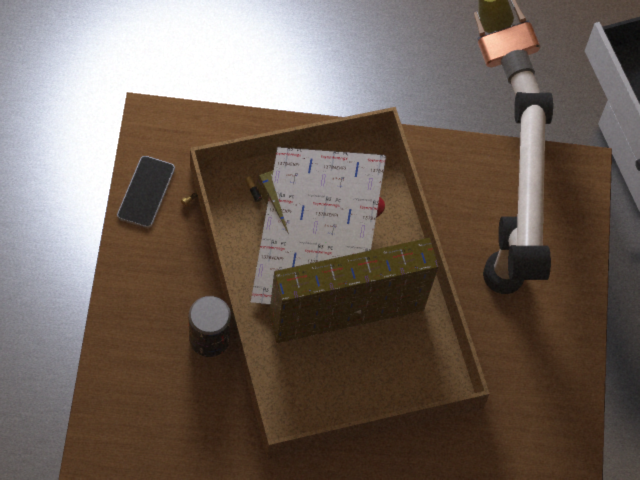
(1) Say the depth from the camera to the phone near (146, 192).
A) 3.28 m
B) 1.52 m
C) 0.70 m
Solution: A
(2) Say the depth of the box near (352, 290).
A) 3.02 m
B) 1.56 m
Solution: A
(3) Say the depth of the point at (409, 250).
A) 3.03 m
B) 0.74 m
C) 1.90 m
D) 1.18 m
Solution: A
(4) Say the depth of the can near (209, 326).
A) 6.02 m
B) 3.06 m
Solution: B
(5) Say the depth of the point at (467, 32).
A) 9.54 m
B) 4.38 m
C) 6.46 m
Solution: B
